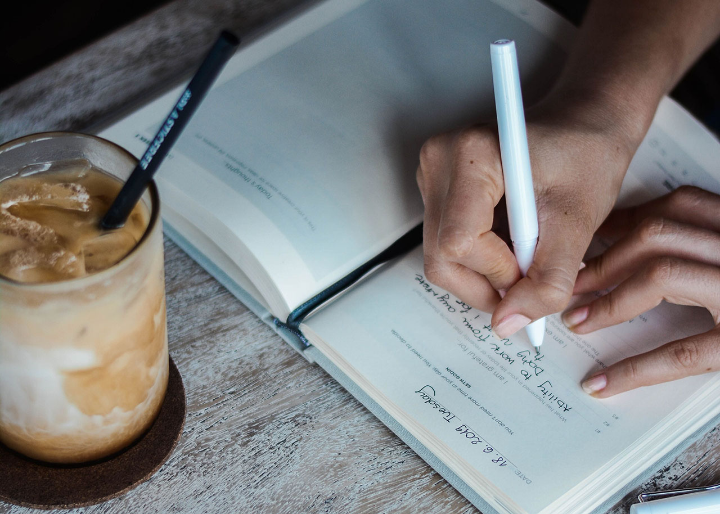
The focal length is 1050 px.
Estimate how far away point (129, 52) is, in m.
0.560
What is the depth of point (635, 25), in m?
0.547
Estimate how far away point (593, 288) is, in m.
0.483
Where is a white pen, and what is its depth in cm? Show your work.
Position in the image: (516, 165)
Opposite edges: (501, 40), (538, 352)
Apparent size = sqrt((538 - 501)**2 + (352 - 40)**2) = 314 px
Actual size ~ 13.2 cm
Depth = focal length * actual size / apparent size = 1050 * 13.2 / 314 = 44.1 cm
